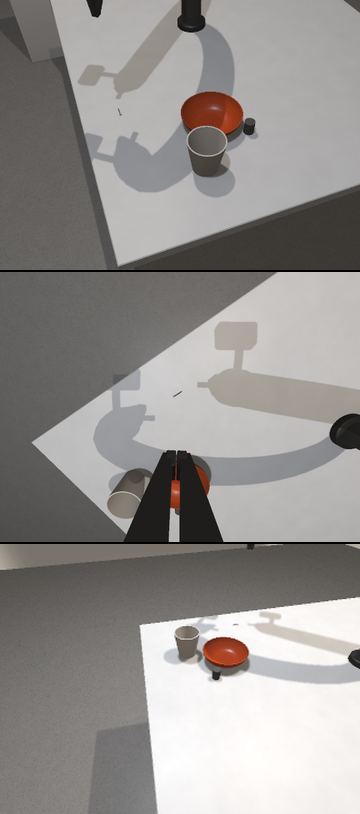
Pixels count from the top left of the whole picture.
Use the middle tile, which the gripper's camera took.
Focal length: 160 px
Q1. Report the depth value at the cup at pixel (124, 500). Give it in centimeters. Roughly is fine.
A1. roughly 41 cm

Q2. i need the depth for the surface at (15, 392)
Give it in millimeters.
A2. roughly 1213 mm

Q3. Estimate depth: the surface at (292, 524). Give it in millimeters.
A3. roughly 501 mm

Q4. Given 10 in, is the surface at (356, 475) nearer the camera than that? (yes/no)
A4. no

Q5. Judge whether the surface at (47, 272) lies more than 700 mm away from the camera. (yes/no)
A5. yes

